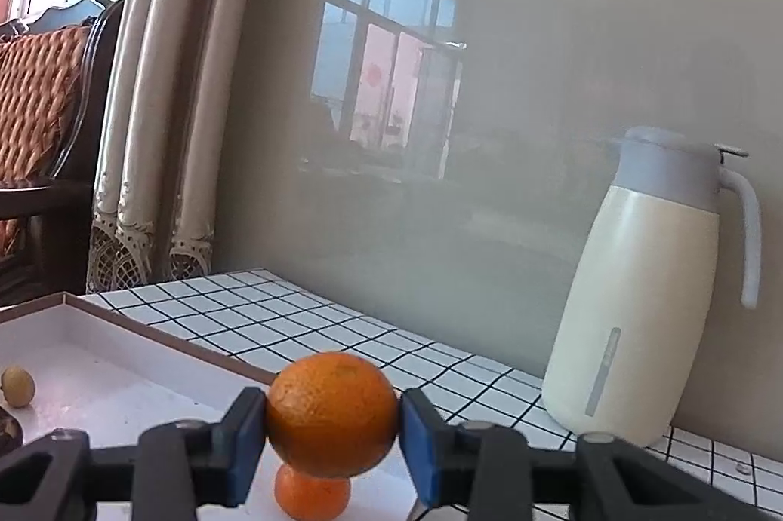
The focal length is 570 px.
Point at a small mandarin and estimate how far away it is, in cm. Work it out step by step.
Location: (312, 498)
Edges: (273, 489), (347, 508)
Size in the image = √((347 − 273)² + (508 − 489)²) = 76 px
True size ≈ 4.2 cm
Depth = focal length × true size ÷ size in the image = 570 × 4.2 ÷ 76 = 31.5 cm
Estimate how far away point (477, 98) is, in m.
0.614
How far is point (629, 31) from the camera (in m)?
0.500
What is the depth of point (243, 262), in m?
0.850
